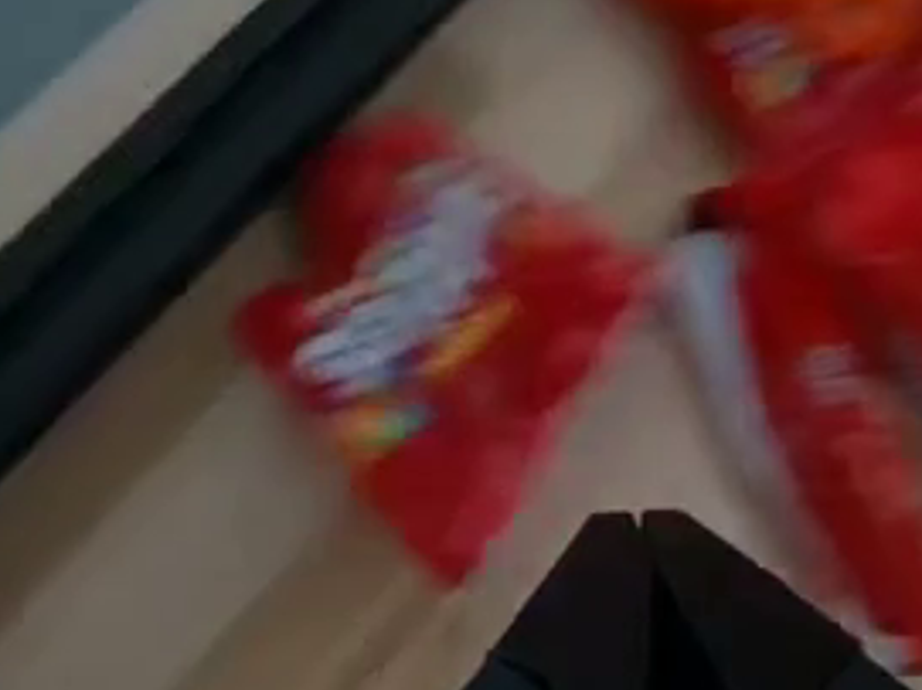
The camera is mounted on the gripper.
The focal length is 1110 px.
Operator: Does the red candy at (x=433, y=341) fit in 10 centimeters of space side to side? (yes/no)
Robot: yes
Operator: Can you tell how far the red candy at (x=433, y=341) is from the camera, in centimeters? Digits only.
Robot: 16.5
